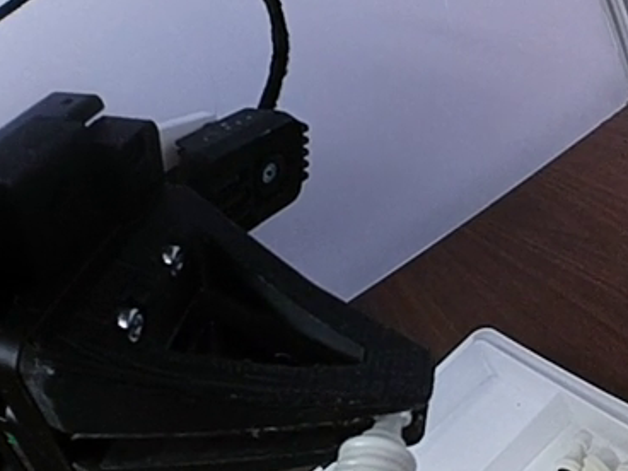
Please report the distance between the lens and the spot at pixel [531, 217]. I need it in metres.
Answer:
About 0.522 m
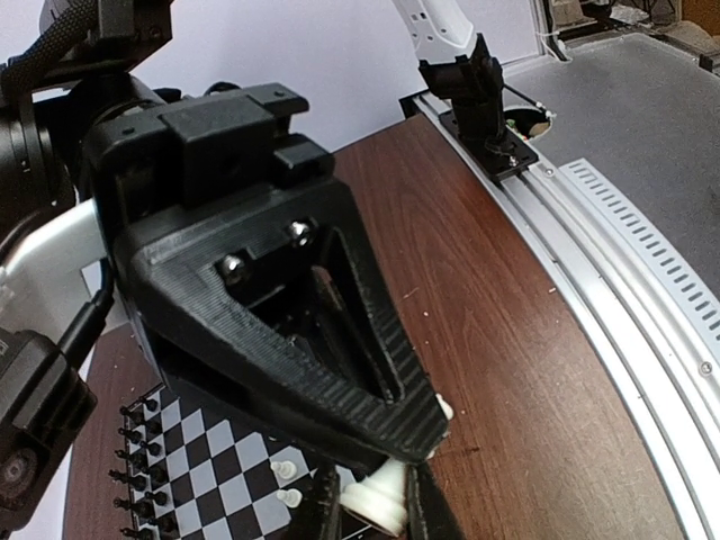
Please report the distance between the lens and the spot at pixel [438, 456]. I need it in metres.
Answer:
About 0.268 m
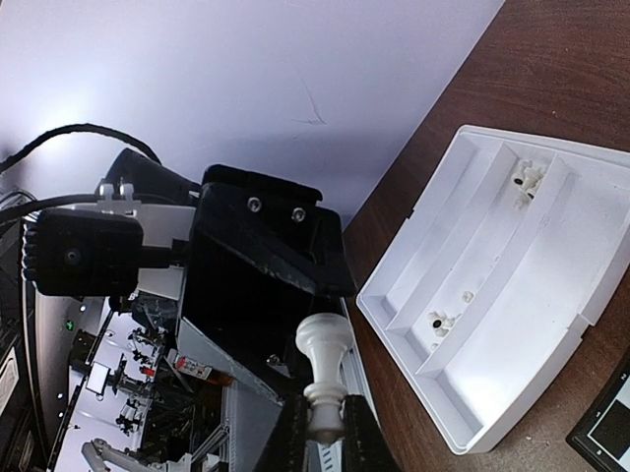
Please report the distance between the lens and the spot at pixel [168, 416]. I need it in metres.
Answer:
About 2.854 m
